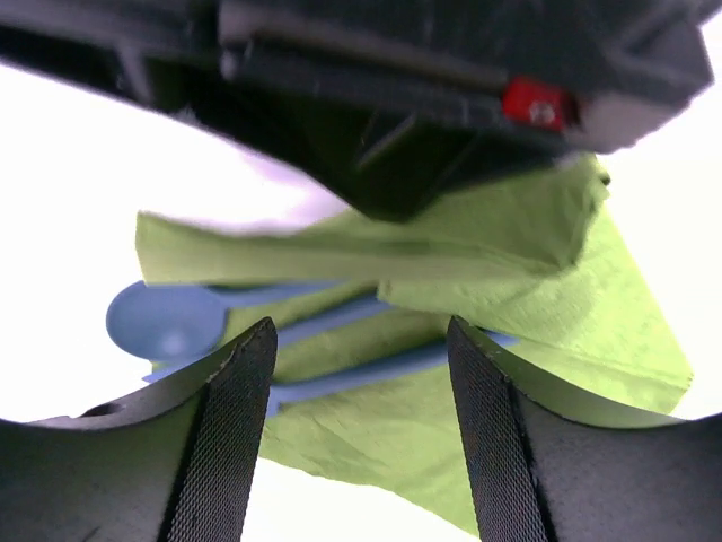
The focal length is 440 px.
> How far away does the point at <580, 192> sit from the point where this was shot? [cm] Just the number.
12.5
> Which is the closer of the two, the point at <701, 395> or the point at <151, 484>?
point at <151, 484>
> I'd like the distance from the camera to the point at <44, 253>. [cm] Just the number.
17.8
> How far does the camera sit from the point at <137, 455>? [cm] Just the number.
6.0
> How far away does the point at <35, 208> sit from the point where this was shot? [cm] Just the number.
17.1
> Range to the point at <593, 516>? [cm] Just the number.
6.1
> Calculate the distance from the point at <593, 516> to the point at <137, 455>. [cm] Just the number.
6.4
